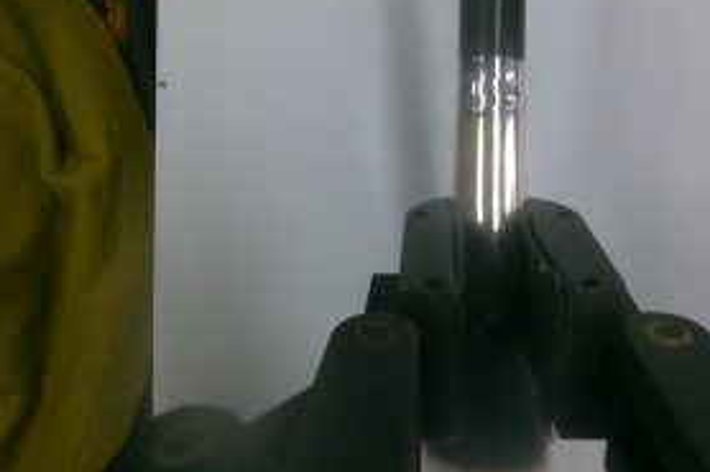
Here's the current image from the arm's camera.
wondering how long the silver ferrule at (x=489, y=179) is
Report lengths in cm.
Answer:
2.6 centimeters
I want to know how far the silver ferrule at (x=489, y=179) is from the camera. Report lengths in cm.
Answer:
8.5 centimeters
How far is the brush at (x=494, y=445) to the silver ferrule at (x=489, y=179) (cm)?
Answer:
4.0 centimeters
